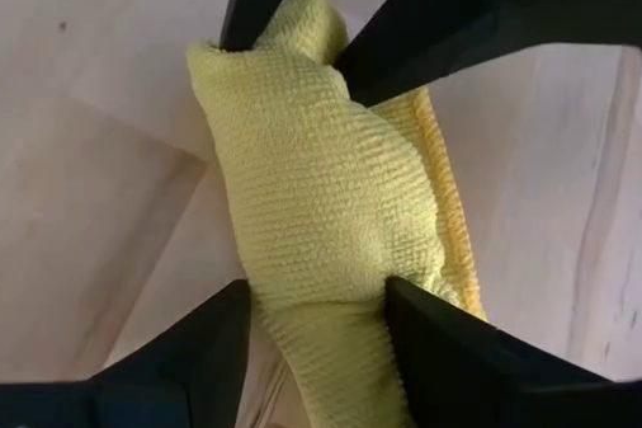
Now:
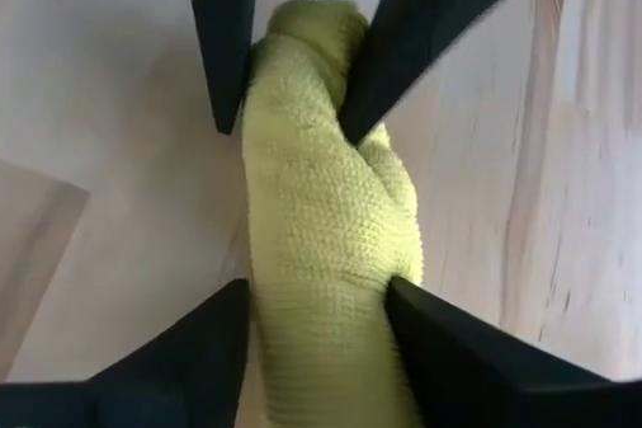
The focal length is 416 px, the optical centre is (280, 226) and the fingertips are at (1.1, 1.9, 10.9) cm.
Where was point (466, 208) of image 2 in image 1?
[541, 220]
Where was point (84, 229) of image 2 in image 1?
[200, 196]
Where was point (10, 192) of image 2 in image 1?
[141, 158]
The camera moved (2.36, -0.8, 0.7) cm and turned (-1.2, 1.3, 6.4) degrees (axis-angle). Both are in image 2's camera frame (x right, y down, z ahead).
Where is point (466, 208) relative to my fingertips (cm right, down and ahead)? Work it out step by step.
In image 1: (541, 220)
Lens distortion: small
Without the rotation = (541, 220) rotated by (1.2, -1.3, -6.4) degrees = (526, 183)
Disparity in x = 526 - 466 = 60 px
Pixels from centre = 526 - 280 = 246 px
Depth = (focal length * move right - pixels from centre * move ahead) / disparity = (416 * 2.36 - 246 * 0.7) / 60 = (981.76 - 172.2) / 60 = 809.56 / 60 = 13.5 cm
Right of the camera = (x - centre x) * depth / focal length = (466 - 280) * 13.5 / 416 = 6.0 cm
Down from the camera = (y - centre y) * depth / focal length = (208 - 226) * 13.5 / 416 = -0.6 cm
Offset = (right, down, depth) - fingertips = (6.0, -0.6, 13.5) - (1.1, 1.9, 10.9) = (4.9, -2.5, 2.6) cm
If I closed now, would that point be between the fingertips? no
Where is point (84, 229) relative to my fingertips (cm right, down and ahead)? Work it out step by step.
In image 1: (200, 196)
Lens distortion: small
Without the rotation = (200, 196) rotated by (1.2, -1.3, -6.4) degrees = (187, 197)
Disparity in x = 187 - 84 = 103 px
Pixels from centre = 187 - 280 = -93 px
Depth = (focal length * move right - pixels from centre * move ahead) / disparity = (416 * 2.36 - (-93) * 0.7) / 103 = (981.76 - (-65.1)) / 103 = 1046.86 / 103 = 10.2 cm
Right of the camera = (x - centre x) * depth / focal length = (84 - 280) * 10.2 / 416 = -4.8 cm
Down from the camera = (y - centre y) * depth / focal length = (229 - 226) * 10.2 / 416 = 0.1 cm
Offset = (right, down, depth) - fingertips = (-4.8, 0.1, 10.2) - (1.1, 1.9, 10.9) = (-5.9, -1.8, -0.7) cm
If I closed now, would that point be between the fingertips? no
